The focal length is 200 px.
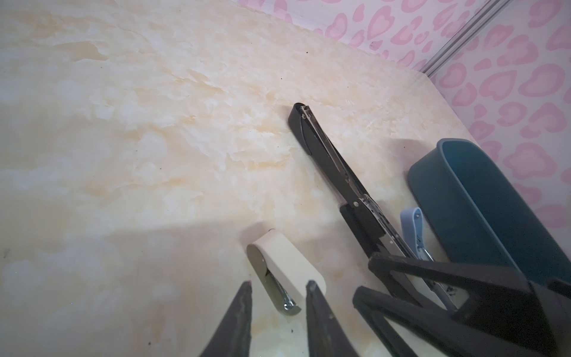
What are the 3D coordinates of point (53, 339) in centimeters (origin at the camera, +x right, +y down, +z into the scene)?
(-13.0, 8.7, 11.5)

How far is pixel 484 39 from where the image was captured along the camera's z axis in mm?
582

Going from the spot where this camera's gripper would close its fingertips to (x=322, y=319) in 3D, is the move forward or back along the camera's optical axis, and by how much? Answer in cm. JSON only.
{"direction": "back", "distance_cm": 2.6}

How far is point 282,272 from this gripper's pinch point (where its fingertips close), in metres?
0.054

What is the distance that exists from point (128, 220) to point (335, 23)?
589mm

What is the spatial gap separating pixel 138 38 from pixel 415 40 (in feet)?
2.369

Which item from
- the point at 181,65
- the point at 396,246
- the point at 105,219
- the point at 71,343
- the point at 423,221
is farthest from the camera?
the point at 423,221

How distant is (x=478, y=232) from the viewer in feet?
0.799

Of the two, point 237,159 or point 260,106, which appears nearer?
point 237,159

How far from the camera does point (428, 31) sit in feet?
1.921

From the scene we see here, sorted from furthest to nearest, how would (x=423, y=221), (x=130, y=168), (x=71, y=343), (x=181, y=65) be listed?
(x=423, y=221)
(x=181, y=65)
(x=130, y=168)
(x=71, y=343)

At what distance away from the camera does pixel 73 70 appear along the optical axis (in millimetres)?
195

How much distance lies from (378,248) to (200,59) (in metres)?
0.319

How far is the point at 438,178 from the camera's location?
279mm

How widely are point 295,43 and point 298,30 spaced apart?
0.199ft

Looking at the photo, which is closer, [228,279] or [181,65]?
[228,279]

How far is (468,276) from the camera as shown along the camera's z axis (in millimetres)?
117

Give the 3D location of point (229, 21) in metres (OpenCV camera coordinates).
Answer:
(-0.084, -0.255, 0.347)

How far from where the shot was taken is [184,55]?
0.265 meters

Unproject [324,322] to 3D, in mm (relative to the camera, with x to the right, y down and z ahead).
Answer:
(16, 46, 68)

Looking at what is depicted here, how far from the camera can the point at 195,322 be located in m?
0.143

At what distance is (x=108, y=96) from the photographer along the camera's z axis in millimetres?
196

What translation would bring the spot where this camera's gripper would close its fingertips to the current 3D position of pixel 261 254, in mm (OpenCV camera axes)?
(-12, 6, 66)

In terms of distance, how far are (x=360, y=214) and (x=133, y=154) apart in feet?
0.788

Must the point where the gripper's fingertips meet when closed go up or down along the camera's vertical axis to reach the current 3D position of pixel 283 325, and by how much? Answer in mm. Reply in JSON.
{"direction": "down", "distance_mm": 62}

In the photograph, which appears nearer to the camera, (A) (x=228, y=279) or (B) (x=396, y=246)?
(A) (x=228, y=279)

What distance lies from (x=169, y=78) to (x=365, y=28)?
1.756 feet
